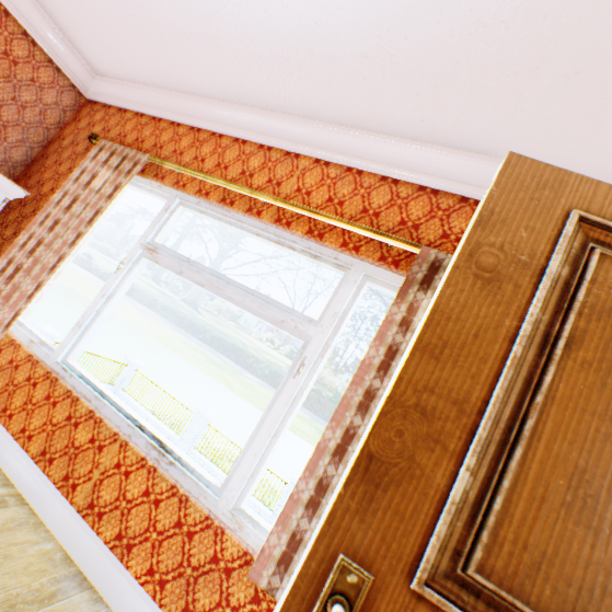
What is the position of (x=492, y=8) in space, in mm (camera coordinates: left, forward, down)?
(-792, 1491, -1272)

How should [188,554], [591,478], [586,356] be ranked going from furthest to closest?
[188,554] → [586,356] → [591,478]

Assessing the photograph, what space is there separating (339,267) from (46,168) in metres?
3.34

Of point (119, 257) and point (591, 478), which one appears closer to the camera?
point (591, 478)

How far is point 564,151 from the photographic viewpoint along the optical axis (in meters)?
1.89

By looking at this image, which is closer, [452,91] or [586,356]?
[586,356]

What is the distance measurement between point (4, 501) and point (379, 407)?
2.48m

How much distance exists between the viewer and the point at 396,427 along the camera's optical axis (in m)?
0.78

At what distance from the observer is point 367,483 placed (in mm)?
750

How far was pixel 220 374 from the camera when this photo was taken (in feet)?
237

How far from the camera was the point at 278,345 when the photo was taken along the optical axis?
73.9 m

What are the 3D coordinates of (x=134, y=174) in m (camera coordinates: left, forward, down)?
(1.47, 2.92, -1.13)

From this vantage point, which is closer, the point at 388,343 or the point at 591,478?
the point at 591,478

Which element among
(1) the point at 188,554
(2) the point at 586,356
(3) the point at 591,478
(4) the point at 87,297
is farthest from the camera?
(4) the point at 87,297

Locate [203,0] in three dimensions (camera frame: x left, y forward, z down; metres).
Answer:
(0.66, 2.18, -1.96)

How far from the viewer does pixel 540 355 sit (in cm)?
80

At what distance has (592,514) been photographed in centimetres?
69

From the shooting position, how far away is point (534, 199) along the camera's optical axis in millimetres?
905

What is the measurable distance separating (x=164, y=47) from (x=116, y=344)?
38.4 m

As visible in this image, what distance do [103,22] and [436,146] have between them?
2975mm

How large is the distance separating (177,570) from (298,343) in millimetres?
72360

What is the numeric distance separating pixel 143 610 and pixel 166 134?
11.5 feet

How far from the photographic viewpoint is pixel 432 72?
6.11 ft
